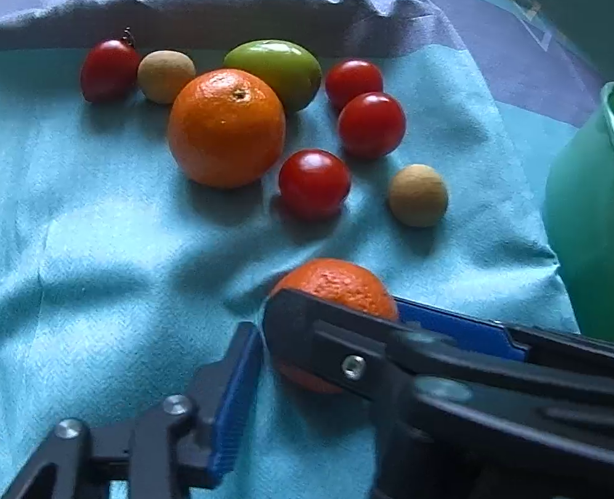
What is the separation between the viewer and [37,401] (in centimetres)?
9.0

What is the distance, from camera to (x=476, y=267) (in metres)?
0.155

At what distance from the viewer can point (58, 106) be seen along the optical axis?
141mm

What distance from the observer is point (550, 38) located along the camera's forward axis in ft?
1.073

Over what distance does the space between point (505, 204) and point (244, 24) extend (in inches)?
6.05

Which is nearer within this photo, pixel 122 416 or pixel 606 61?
pixel 122 416

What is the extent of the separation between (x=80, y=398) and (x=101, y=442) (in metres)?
0.036

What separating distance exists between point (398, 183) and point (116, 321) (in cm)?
12.1

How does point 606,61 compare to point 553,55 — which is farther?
point 606,61

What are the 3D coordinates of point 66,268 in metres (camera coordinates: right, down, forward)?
(-0.085, 0.007, 0.114)

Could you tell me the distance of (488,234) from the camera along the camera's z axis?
6.00 inches

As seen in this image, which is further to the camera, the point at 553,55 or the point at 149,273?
the point at 553,55

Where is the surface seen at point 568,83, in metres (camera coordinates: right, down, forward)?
(0.260, -0.167, 0.286)

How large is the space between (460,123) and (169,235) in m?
0.141

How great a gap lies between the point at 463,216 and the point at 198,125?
4.66 inches

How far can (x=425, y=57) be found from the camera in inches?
7.10

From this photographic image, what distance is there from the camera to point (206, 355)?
12.1cm

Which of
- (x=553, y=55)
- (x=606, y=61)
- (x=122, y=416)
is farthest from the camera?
(x=606, y=61)

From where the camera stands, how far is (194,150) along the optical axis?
0.122 m

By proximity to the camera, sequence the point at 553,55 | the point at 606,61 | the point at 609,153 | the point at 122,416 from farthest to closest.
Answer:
the point at 606,61
the point at 553,55
the point at 609,153
the point at 122,416

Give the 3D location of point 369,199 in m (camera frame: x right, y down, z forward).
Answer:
(0.027, -0.022, 0.163)

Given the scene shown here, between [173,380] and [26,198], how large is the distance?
95mm

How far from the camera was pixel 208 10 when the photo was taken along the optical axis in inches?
6.13
